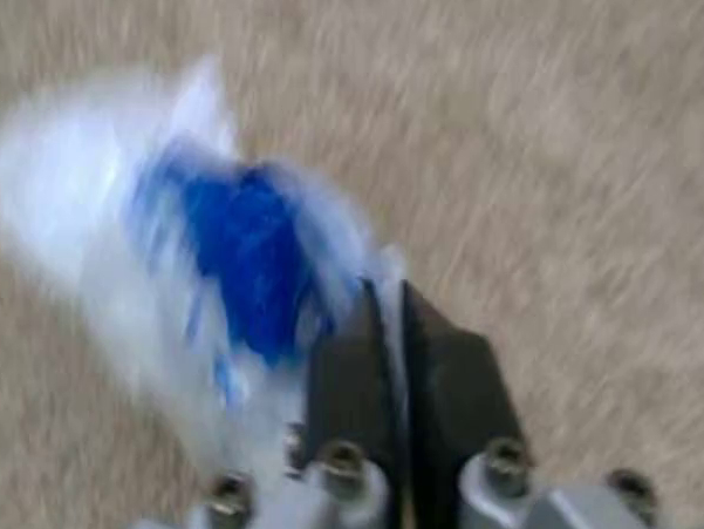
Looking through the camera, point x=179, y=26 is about 22 centimeters away.
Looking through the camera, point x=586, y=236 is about 20 centimeters away.
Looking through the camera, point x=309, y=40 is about 22 centimeters away.
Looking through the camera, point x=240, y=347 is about 15 centimeters away.
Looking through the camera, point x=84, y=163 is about 17 centimeters away.
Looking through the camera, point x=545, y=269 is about 20 centimeters away.
